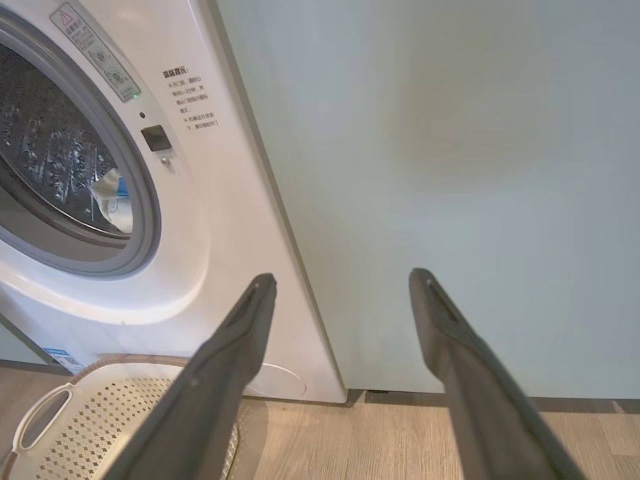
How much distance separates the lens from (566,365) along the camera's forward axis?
0.37 m

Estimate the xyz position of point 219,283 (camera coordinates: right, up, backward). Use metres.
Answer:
(-0.119, -0.051, -0.393)

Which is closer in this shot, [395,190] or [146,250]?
[395,190]

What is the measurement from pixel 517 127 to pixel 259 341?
0.763ft

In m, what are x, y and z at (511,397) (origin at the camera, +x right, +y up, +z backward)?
(0.037, -0.030, -0.059)

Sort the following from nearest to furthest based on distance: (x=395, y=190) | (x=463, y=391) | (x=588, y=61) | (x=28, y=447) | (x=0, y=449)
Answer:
(x=463, y=391) → (x=588, y=61) → (x=395, y=190) → (x=28, y=447) → (x=0, y=449)

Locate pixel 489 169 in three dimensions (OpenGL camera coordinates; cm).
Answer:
(13.2, 5.5, -24.3)

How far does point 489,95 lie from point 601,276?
0.21 meters

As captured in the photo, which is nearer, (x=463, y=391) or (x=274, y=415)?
(x=463, y=391)

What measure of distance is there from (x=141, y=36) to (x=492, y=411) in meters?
0.30

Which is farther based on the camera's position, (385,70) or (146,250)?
(146,250)

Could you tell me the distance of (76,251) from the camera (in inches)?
18.94

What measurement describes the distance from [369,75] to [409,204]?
10.9cm

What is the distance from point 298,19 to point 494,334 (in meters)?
0.36

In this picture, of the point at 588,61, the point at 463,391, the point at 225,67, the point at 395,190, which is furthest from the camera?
the point at 395,190

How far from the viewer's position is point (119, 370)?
1.884 feet

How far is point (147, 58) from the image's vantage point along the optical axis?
247 millimetres

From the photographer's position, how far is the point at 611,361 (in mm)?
347

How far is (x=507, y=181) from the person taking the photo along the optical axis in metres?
0.25

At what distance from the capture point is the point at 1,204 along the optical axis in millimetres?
461

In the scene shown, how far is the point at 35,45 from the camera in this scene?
275 millimetres

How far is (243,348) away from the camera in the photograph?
0.258ft

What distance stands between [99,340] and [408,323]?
1.683ft
